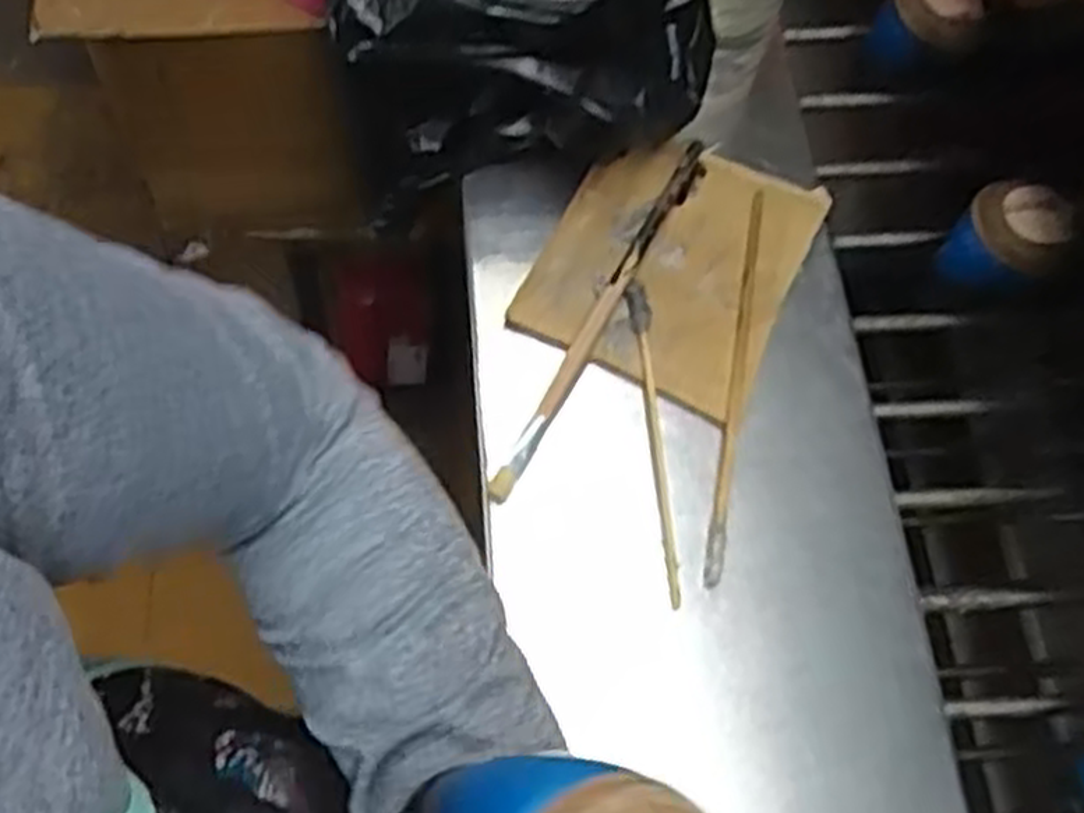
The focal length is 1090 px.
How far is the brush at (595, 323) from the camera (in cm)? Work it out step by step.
Edge pixels: (702, 146), (489, 502)
Actual size across the view ≈ 25.4 cm
Size in pixels = √((702 − 489)² + (502 − 146)²) = 415 px
Depth = focal length × actual size ÷ size in pixels = 1090 × 25.4 ÷ 415 = 66.7 cm
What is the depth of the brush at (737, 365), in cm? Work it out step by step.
Edge pixels: (762, 191), (710, 589)
Actual size across the view ≈ 24.1 cm
Size in pixels = √((762 − 710)² + (589 − 191)²) = 401 px
Depth = focal length × actual size ÷ size in pixels = 1090 × 24.1 ÷ 401 = 65.5 cm
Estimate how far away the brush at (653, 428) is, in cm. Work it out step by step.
Edge pixels: (634, 283), (681, 604)
Actual size across the view ≈ 18.9 cm
Size in pixels = √((681 − 634)² + (604 − 283)²) = 324 px
Depth = focal length × actual size ÷ size in pixels = 1090 × 18.9 ÷ 324 = 63.6 cm
